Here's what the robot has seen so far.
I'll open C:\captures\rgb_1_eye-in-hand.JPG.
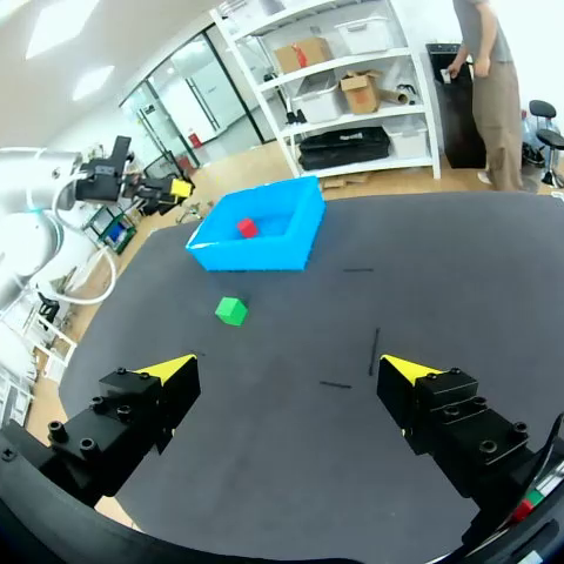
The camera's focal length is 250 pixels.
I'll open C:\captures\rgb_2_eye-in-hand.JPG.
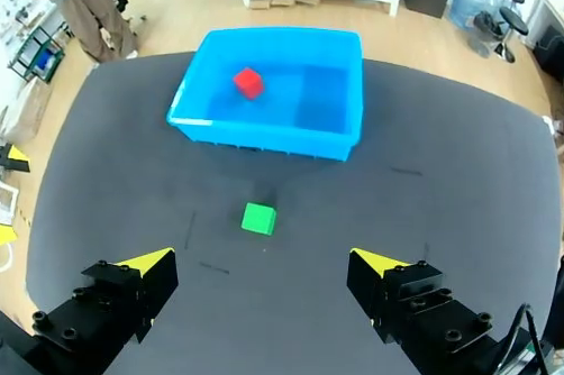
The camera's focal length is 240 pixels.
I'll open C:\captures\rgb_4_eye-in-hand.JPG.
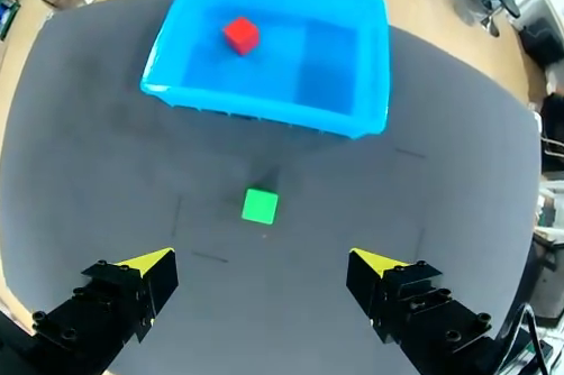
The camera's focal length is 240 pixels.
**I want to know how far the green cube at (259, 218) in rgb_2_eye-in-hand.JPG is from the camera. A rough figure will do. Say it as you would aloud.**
two hundred fifty-eight millimetres

